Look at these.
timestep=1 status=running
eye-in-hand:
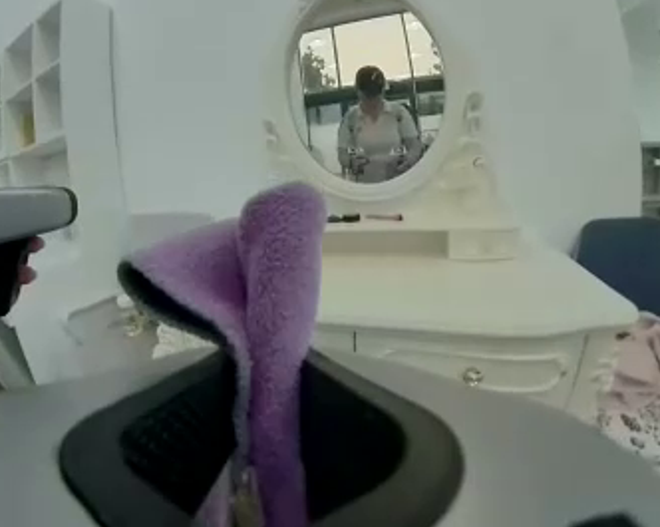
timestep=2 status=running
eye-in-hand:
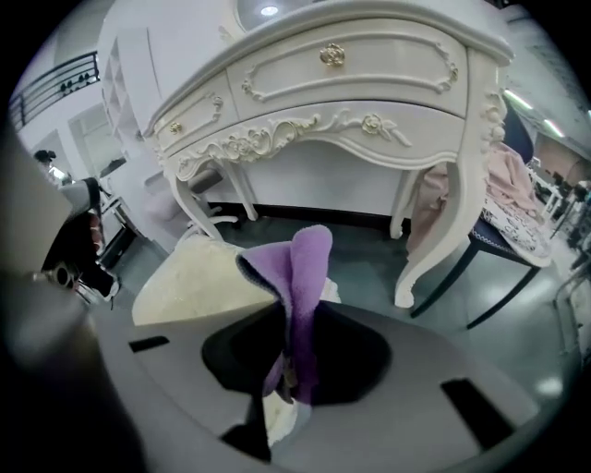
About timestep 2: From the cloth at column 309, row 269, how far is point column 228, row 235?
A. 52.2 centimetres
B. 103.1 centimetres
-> B
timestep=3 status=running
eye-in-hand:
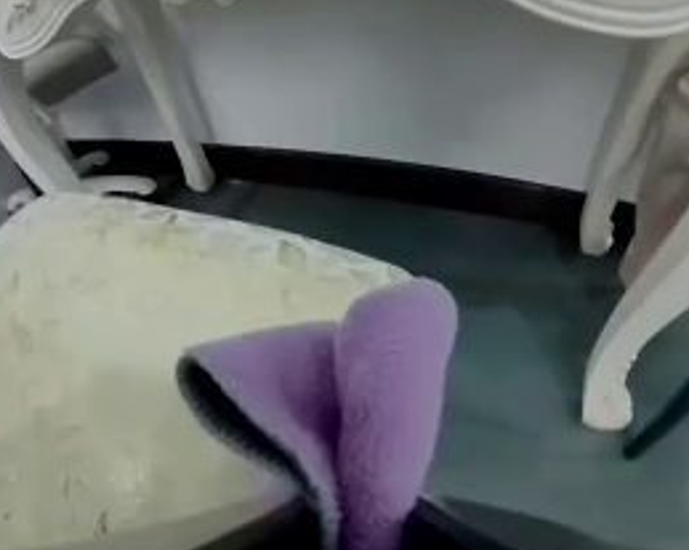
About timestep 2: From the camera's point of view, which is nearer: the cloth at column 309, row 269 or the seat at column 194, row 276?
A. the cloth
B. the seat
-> A
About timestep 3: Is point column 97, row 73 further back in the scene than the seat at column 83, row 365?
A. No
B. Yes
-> B
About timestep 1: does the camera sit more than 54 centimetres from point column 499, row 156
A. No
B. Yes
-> B
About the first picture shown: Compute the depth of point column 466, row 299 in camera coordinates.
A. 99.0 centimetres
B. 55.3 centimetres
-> B
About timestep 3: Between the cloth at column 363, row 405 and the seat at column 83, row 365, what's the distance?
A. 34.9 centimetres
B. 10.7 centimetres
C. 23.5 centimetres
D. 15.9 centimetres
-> D
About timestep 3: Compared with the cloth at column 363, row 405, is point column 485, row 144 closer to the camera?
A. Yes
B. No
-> B
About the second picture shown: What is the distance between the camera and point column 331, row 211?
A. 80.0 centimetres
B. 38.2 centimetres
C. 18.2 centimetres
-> A
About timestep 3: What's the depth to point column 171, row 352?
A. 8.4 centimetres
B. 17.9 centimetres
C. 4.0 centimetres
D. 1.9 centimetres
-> B
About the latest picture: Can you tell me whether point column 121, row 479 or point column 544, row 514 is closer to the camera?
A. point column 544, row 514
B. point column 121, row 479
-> B
